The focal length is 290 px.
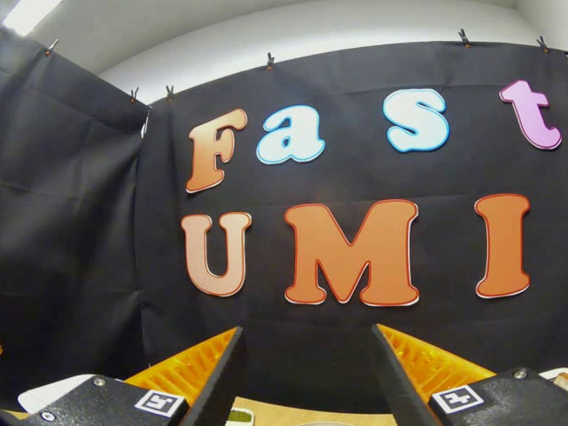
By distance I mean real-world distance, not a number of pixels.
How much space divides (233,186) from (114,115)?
715 millimetres

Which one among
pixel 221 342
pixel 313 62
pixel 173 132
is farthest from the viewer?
pixel 173 132

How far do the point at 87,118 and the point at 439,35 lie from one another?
6.295 ft

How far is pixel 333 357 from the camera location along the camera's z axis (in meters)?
0.653

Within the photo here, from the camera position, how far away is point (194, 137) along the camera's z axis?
0.987 m

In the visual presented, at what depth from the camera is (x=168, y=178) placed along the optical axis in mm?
1020

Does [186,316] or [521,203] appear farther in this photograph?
[186,316]

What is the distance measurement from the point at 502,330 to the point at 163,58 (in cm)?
253.3

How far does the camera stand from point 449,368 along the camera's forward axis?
0.078 meters

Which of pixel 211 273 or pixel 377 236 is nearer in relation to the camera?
pixel 377 236

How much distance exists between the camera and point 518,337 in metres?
0.444

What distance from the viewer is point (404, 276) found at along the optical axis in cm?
61.4

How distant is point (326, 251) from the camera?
0.709 m

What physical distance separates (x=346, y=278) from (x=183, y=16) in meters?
2.258

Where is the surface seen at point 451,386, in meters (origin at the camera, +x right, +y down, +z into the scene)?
(0.059, 0.073, 0.068)

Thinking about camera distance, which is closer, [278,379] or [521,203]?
[521,203]

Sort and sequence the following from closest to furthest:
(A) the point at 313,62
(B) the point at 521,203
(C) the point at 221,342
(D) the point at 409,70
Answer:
(C) the point at 221,342 → (B) the point at 521,203 → (D) the point at 409,70 → (A) the point at 313,62

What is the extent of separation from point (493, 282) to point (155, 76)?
2277 mm

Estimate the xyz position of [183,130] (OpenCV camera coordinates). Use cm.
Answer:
(-40.9, -37.1, 103.0)

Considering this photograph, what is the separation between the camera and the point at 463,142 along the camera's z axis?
0.604 meters

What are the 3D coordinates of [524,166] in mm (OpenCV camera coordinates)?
(631, -137, 519)

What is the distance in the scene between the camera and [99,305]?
904 millimetres

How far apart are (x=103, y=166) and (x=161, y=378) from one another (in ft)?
3.788
